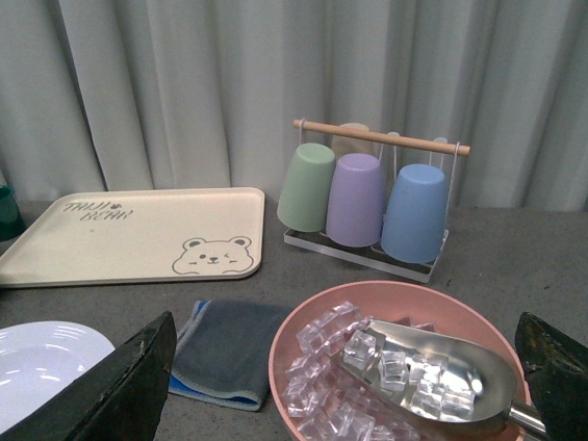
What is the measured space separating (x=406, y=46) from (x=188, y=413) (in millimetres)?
610

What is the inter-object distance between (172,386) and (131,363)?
38.0 cm

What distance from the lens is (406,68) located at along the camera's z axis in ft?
2.26

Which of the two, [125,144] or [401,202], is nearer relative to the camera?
[401,202]

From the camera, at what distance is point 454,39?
627 mm

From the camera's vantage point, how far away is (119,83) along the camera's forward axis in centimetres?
67.3

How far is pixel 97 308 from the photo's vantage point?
53.4 cm

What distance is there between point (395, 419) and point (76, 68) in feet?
2.16

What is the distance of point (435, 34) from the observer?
648 millimetres

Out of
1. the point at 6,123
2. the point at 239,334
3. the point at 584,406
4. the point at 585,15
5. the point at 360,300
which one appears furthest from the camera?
the point at 6,123

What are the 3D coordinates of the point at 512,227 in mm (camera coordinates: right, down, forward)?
(370, 11, 690)

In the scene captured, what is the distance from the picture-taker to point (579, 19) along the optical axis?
61.7cm

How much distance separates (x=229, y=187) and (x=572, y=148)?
0.61 meters

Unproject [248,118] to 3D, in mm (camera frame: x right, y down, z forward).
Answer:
(-78, -176, 717)

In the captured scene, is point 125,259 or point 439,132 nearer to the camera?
point 125,259

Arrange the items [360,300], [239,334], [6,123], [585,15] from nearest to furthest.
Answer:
[360,300]
[239,334]
[585,15]
[6,123]

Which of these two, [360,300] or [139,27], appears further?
[139,27]

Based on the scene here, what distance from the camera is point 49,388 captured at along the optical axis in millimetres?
419

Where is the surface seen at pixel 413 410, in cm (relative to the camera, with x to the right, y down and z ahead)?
(9.1, 14.4, 30.8)

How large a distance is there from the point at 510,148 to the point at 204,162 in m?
0.54

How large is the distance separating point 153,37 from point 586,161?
28.82 inches

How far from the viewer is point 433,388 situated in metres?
0.32

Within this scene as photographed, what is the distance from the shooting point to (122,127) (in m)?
0.71
